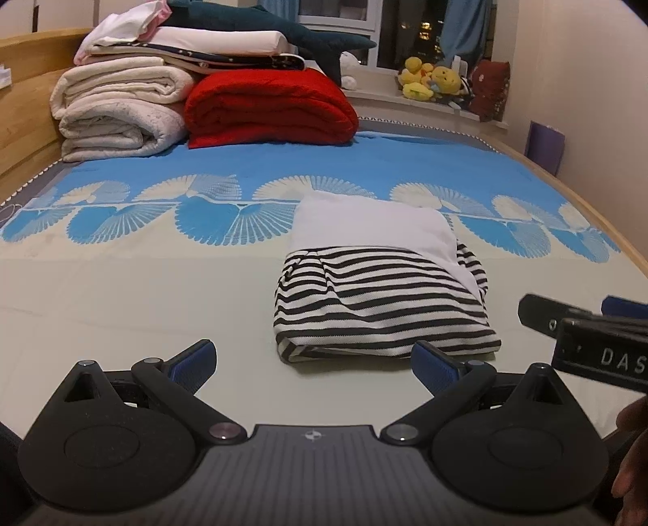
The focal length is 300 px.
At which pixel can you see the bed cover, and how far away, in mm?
[122,291], 396 mm

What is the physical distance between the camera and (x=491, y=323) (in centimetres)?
38.5

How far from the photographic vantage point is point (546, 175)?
3.132 feet

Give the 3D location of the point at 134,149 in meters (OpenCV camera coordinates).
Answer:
(-0.630, -0.418, 0.855)

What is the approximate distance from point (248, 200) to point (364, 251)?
0.36 meters

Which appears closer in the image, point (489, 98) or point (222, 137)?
point (222, 137)

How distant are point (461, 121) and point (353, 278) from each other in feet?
5.01

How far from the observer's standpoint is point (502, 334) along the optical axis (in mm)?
367

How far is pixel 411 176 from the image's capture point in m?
0.82

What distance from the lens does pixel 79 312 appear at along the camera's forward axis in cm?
35.0

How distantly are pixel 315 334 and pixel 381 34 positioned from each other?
7.827 feet

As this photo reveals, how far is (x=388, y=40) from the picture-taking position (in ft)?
5.79

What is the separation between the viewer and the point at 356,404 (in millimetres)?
290

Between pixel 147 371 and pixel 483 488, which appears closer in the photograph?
pixel 483 488

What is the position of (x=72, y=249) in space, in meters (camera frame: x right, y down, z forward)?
(-0.487, -0.043, 0.462)

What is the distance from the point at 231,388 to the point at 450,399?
272mm

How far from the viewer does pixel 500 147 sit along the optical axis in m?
1.27

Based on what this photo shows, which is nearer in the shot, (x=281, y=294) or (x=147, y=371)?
(x=147, y=371)
